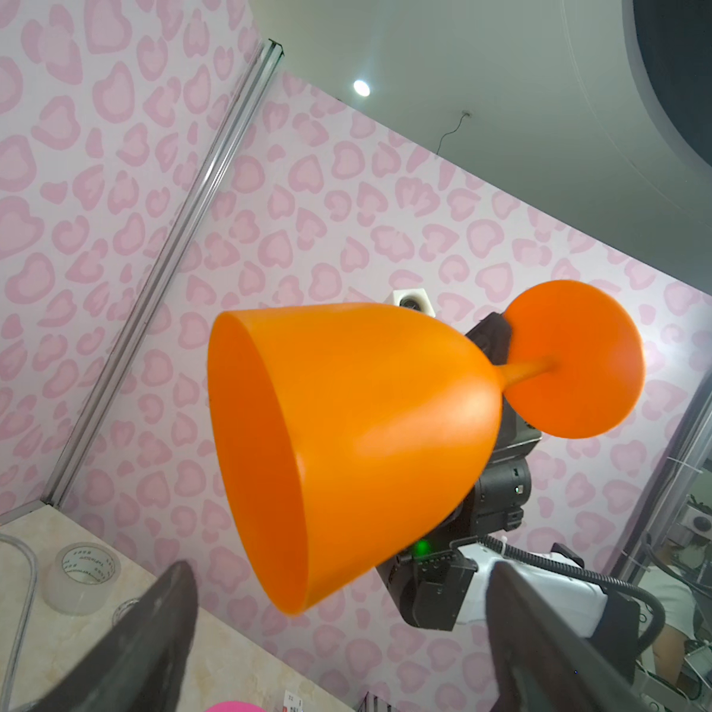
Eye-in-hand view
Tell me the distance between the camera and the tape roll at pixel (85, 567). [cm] 66.8 centimeters
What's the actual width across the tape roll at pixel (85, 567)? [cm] 9.5 centimeters
